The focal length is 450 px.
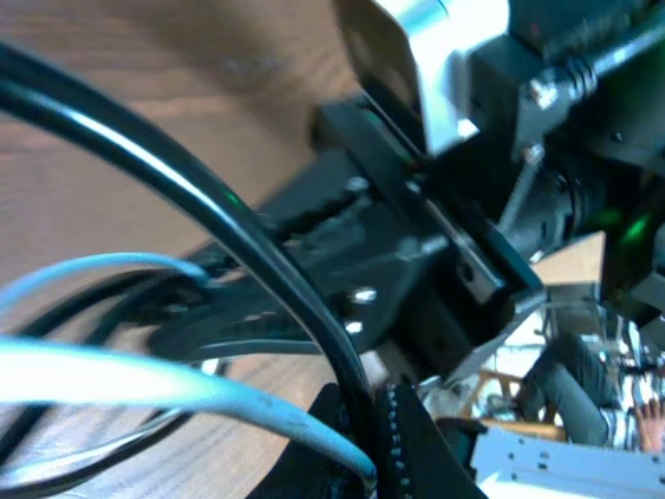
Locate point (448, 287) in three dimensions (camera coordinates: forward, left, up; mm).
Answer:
(142, -37, -12)

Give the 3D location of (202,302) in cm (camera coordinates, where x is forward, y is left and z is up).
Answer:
(12.8, 3.6, -1.5)

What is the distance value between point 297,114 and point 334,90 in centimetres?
8.6

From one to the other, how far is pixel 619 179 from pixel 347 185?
11.3 cm

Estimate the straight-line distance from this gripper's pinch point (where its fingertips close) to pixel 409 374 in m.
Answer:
0.069

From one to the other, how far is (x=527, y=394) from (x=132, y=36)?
6.242ft

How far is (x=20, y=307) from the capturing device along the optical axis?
1.013 feet

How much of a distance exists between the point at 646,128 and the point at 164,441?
0.386m

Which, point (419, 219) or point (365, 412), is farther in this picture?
point (419, 219)

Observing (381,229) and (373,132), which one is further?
(373,132)

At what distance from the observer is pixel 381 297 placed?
0.447 ft

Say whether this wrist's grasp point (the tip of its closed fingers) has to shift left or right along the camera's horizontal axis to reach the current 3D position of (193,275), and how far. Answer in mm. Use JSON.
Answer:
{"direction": "left", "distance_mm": 46}

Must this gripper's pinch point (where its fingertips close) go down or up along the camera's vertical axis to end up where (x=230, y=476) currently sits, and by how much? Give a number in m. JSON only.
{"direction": "down", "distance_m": 0.173}

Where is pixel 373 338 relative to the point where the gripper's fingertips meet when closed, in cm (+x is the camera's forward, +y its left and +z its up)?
(5.6, -0.7, 0.4)

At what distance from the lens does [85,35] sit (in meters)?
0.355

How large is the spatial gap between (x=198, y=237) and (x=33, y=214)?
126 mm

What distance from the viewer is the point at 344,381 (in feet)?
0.265

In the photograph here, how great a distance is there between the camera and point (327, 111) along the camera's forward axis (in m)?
0.159

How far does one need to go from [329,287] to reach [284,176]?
38.8 centimetres

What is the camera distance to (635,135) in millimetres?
145

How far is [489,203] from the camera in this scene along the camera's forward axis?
0.147 meters

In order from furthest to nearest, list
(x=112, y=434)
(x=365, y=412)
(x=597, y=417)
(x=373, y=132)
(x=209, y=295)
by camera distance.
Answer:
(x=597, y=417)
(x=112, y=434)
(x=373, y=132)
(x=209, y=295)
(x=365, y=412)

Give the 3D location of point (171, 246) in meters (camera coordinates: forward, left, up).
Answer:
(0.393, 0.136, 0.003)

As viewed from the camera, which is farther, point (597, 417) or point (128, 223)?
point (597, 417)

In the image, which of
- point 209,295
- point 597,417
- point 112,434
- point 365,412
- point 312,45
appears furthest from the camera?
point 597,417

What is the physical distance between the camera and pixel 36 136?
324 mm

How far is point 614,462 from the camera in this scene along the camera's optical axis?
364 mm
